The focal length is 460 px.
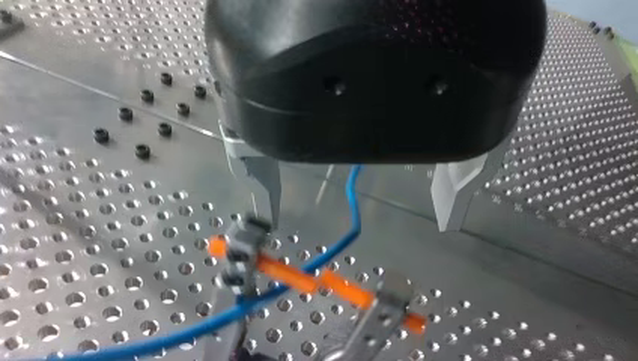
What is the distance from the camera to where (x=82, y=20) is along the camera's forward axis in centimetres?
41.7

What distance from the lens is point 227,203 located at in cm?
30.8

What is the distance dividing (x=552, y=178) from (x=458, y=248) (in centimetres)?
17.1

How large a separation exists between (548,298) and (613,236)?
0.125 metres

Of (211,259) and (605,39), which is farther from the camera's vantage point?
(605,39)

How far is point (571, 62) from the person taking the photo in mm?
691

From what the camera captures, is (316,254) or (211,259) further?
(316,254)

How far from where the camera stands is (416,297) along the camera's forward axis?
11.57 inches

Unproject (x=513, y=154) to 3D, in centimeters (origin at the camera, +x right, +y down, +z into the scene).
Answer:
(18.7, -4.0, 45.3)

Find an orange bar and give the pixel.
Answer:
(309, 277)

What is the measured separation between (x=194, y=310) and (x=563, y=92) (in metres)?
0.557

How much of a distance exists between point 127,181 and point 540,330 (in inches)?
11.27

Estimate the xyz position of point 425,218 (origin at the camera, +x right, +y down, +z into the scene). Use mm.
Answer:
(78, 19, 351)

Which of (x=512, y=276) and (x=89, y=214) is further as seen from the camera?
(x=512, y=276)

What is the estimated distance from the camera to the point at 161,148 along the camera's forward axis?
1.076ft

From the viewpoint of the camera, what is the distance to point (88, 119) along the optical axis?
0.328 m

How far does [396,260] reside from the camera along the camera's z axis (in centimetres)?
31.2

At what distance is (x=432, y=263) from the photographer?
1.045 ft
